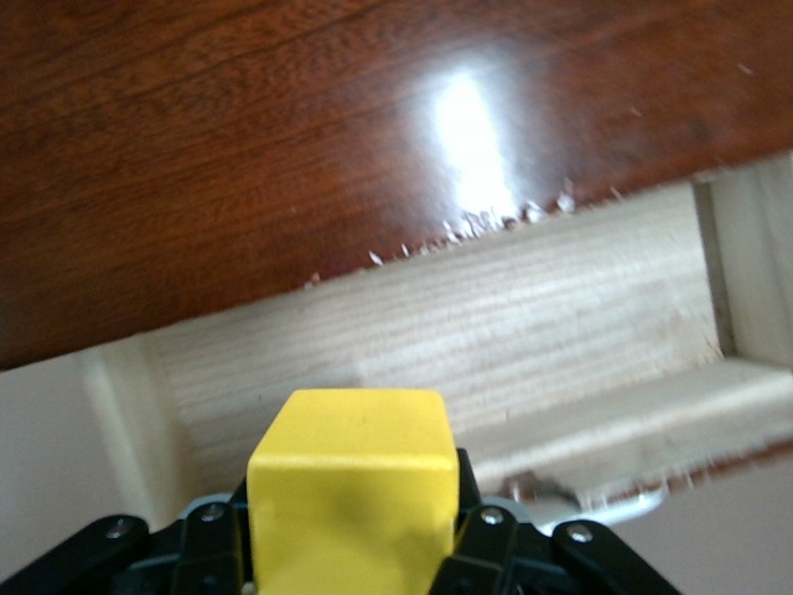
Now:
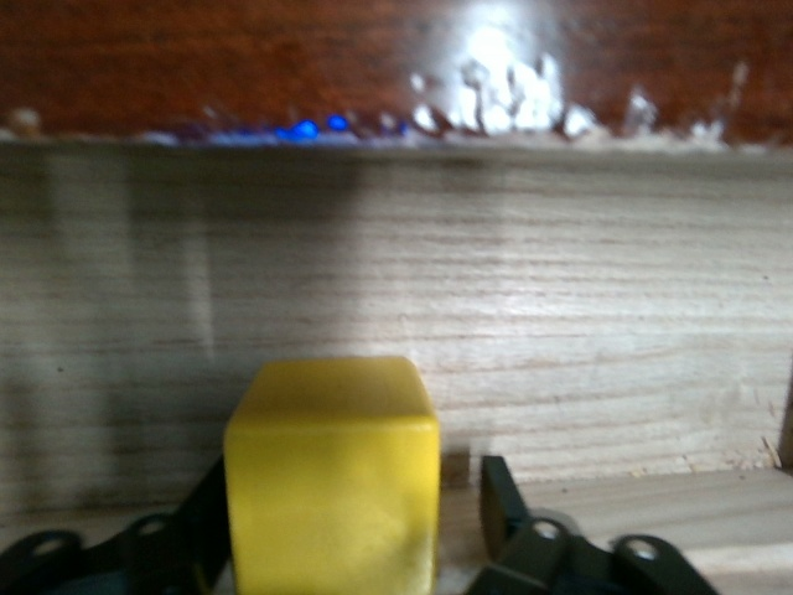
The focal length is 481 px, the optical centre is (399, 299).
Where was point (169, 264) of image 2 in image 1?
[309, 320]
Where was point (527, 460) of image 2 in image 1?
[552, 390]
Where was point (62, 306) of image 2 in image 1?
[254, 359]
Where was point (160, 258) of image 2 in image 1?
[303, 317]
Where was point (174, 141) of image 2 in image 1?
moved
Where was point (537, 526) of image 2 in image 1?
on the gripper
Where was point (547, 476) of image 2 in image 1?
[568, 399]
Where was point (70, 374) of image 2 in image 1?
[265, 399]
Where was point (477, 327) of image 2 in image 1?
[497, 314]
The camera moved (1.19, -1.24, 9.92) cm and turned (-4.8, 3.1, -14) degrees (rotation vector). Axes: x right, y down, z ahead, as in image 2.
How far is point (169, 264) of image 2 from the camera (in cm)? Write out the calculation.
Match in image 1: (309, 320)
Lens distortion: small
With the camera's turn undone = (309, 320) rotated by (4.8, -3.1, 14) degrees = (284, 254)
Disparity in x = 284 - 169 = 115 px
Pixels from centre = 284 - 399 = -115 px
Depth = (focal length * move right - pixels from centre * move ahead) / disparity = (481 * 1.19 - (-115) * 9.92) / 115 = (572.39 - (-1140.8)) / 115 = 1713.19 / 115 = 14.9 cm
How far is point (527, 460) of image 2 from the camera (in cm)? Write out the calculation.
Match in image 1: (552, 390)
Lens distortion: small
With the camera's turn undone = (552, 390) rotated by (4.8, -3.1, 14) degrees = (501, 378)
Disparity in y = 378 - 460 = -82 px
Pixels from centre = 378 - 299 = 79 px
Depth = (focal length * move down - pixels from centre * move ahead) / disparity = (481 * (-1.24) - 79 * 9.92) / (-82) = (-596.44 - 783.68) / (-82) = -1380.12 / (-82) = 16.8 cm
